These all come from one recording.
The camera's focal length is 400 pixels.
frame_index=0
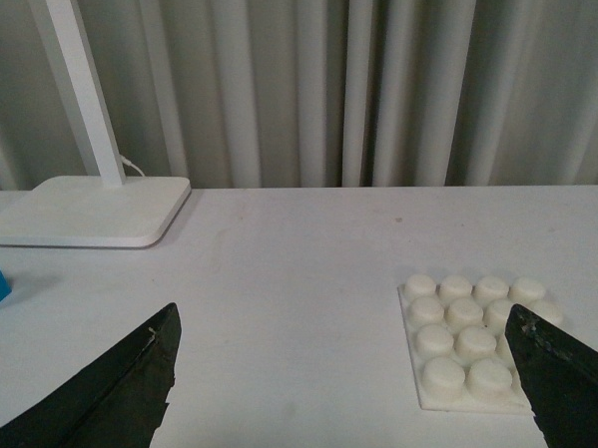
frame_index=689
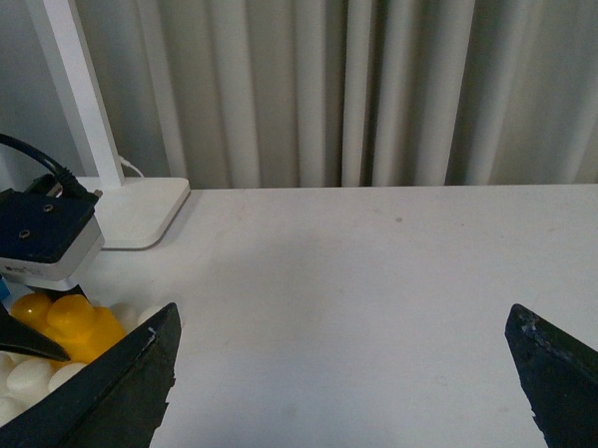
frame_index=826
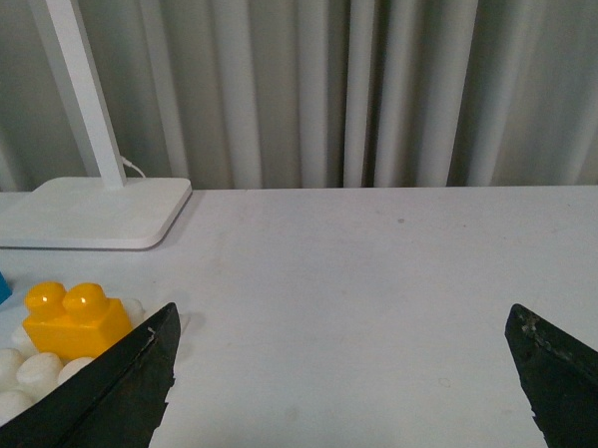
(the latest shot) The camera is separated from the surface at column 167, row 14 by 504 millimeters.
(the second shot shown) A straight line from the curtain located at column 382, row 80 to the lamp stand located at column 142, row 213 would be 348 millimeters long.
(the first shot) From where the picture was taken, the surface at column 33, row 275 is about 403 millimeters away.
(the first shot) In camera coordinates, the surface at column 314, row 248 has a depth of 438 millimeters.
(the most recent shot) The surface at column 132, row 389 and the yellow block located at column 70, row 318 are 228 millimeters apart.
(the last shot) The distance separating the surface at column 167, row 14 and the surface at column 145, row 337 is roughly 529 millimeters.
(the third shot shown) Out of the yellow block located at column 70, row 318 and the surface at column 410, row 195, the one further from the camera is the surface at column 410, row 195.
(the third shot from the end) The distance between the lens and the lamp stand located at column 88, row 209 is 485 millimeters.
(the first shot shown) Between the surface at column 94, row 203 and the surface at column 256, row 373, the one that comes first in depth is the surface at column 256, row 373.
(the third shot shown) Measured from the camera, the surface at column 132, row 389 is 76 millimeters away.
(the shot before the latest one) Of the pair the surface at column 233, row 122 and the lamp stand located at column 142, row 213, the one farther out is the surface at column 233, row 122.
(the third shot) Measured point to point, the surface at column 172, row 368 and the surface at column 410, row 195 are 489 millimeters apart.
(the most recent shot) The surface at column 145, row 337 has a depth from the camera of 83 millimeters.
